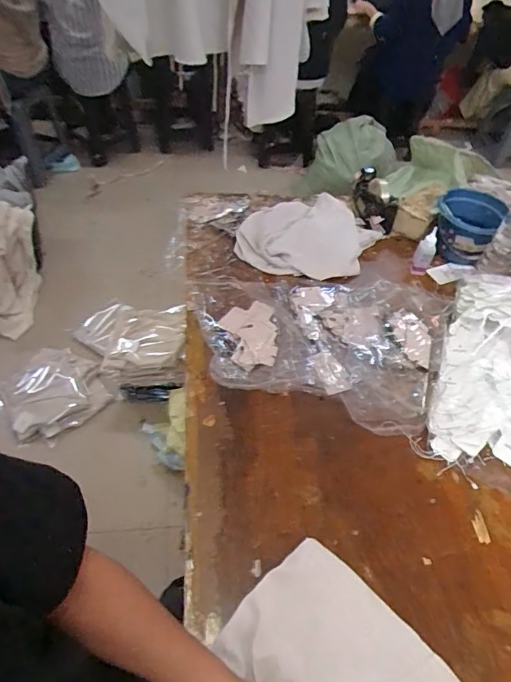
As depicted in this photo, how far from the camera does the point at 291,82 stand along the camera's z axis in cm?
93.5

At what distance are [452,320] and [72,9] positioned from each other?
81.76 inches

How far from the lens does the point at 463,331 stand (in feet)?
3.235

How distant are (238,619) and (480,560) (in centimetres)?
39.7

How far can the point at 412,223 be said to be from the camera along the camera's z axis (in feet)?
4.125

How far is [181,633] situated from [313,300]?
0.745 metres

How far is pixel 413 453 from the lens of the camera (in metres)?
0.830

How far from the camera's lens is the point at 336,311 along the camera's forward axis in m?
1.045

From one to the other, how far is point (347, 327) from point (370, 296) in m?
0.134

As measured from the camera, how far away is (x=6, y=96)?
7.122ft

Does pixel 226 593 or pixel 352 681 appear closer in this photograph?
pixel 352 681

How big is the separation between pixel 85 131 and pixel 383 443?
8.107 feet

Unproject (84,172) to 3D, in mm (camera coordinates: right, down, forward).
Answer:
(-872, -858, 2316)

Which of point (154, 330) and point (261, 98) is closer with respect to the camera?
point (261, 98)

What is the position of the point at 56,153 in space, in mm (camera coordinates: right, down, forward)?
(-980, -923, 2234)

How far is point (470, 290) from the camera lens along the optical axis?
103.0 centimetres

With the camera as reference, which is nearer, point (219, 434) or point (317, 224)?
point (219, 434)

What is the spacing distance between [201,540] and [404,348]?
539 millimetres

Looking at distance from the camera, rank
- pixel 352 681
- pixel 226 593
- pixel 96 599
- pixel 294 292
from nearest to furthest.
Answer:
1. pixel 96 599
2. pixel 352 681
3. pixel 226 593
4. pixel 294 292

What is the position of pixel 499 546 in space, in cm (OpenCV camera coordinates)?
(39.9, 33.7, 74.3)

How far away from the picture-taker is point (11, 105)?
7.366 feet

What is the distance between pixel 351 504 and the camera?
763 mm

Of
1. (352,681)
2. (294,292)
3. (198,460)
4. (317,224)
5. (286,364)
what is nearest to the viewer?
(352,681)
